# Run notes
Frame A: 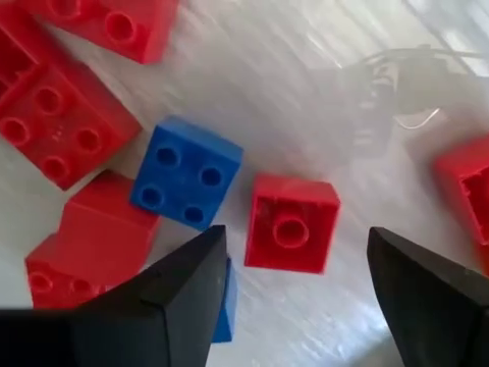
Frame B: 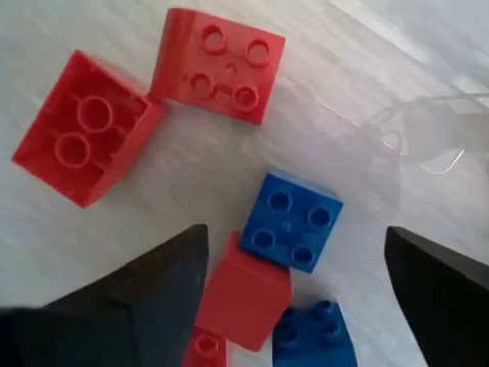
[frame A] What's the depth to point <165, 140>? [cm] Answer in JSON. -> {"value_cm": 11.6}
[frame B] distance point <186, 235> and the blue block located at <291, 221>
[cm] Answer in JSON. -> {"value_cm": 4.7}
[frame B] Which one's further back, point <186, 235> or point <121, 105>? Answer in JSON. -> {"value": "point <121, 105>"}
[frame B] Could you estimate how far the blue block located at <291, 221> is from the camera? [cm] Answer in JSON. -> {"value_cm": 12.6}
